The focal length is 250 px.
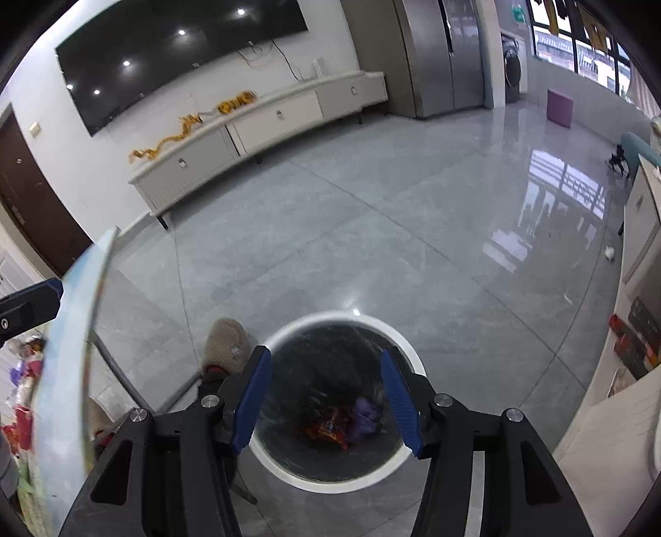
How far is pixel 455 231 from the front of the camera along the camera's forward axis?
768 mm

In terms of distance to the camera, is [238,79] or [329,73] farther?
[329,73]

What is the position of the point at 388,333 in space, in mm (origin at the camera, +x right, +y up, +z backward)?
(85, -62, -337)

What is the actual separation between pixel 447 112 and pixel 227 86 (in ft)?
5.374

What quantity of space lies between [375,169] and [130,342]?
1.361 meters

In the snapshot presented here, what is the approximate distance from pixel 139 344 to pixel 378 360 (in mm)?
930

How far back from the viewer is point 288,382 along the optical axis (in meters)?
0.414

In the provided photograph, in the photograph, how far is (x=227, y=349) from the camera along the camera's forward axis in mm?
589

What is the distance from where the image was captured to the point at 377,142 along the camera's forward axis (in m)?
1.310

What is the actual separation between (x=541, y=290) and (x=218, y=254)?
46.66 inches

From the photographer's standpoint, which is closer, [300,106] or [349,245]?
[349,245]

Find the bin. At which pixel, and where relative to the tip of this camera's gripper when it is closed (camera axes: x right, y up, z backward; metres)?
(265,450), offset (-0.079, -0.170, -0.140)

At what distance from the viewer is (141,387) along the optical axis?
2.217 ft

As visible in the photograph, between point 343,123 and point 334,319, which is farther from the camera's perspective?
point 343,123

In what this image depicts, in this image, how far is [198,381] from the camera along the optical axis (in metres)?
0.650

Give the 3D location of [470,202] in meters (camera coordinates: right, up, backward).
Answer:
(0.559, 0.332, -0.839)

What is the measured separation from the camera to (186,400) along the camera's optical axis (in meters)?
0.621

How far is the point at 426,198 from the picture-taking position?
90.2 centimetres
